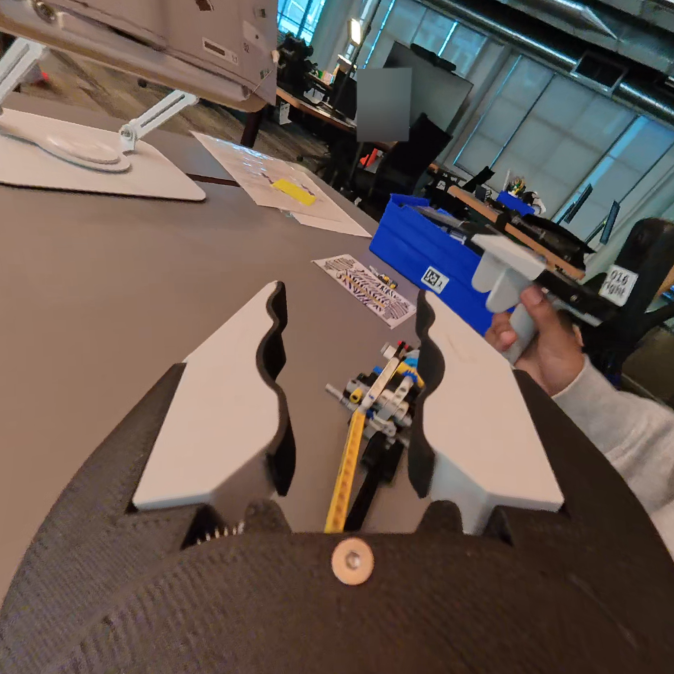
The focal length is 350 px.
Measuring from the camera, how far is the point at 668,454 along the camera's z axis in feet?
0.955

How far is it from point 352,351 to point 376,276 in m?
0.217

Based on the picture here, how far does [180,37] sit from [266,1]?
0.499 feet

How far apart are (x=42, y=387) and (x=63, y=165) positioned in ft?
0.937

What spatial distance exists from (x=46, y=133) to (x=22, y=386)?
1.109ft

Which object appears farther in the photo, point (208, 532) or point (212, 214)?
point (212, 214)

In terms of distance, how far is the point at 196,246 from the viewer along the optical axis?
1.228ft

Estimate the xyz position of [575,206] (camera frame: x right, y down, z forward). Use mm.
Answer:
(1932, -1051, 2635)

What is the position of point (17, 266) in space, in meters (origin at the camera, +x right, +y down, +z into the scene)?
(-0.218, -0.049, 0.254)

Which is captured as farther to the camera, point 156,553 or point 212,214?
point 212,214

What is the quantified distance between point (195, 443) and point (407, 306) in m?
0.461

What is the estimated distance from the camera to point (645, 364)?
3.658 metres

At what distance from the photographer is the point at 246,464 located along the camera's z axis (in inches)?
2.74

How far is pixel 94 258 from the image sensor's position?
0.962 feet

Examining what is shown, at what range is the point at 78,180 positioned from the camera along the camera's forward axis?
0.359m

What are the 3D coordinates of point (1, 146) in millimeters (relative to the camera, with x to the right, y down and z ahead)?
(-313, -181, 344)

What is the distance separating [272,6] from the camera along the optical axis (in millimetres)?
402

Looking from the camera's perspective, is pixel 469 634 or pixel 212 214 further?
pixel 212 214

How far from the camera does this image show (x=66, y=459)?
18.2cm

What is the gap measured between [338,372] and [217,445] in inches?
9.99

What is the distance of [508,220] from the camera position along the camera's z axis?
5.209 feet
